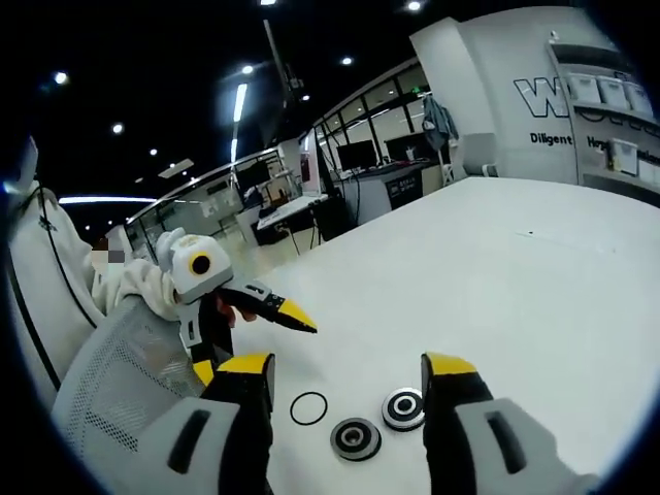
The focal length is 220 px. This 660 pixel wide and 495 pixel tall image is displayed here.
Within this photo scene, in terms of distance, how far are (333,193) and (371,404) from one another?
72.7 centimetres

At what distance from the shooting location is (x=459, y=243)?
16.03 inches

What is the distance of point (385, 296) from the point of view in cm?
34.1

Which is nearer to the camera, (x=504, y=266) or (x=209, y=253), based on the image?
(x=209, y=253)

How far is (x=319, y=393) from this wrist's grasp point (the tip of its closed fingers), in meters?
0.130

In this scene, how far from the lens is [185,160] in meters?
3.551

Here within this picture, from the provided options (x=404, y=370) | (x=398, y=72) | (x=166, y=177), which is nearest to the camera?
(x=404, y=370)

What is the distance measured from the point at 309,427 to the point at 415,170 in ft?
7.739

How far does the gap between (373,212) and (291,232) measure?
1622mm

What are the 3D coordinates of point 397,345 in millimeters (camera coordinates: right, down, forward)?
(68, 112, 243)

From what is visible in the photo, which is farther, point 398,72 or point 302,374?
point 398,72

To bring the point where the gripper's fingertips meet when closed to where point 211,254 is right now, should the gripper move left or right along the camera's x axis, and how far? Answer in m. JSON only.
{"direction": "left", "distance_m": 0.147}

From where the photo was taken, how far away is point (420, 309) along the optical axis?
28.6cm

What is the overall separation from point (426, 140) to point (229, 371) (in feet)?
8.935

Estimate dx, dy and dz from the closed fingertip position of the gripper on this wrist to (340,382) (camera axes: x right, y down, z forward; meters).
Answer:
(-0.005, 0.083, 0.092)

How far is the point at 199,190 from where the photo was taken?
415.3 cm

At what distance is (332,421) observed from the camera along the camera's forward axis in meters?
0.172

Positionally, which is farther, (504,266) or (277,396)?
(504,266)

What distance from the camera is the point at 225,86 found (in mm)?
2116

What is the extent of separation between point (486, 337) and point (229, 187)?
5036 mm

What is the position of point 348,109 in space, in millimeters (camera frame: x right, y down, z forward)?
(144, -3079, 3952)

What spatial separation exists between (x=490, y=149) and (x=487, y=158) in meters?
0.107

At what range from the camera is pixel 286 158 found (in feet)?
14.504

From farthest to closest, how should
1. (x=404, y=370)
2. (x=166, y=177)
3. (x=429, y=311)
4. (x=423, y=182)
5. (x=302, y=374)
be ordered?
(x=166, y=177)
(x=423, y=182)
(x=429, y=311)
(x=302, y=374)
(x=404, y=370)

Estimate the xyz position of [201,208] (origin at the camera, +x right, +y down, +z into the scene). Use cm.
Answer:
(-313.7, -101.3, 412.7)

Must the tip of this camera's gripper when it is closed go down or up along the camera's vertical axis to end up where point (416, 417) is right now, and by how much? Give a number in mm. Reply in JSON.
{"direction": "down", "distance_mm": 77}

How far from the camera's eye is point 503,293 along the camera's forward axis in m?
0.245
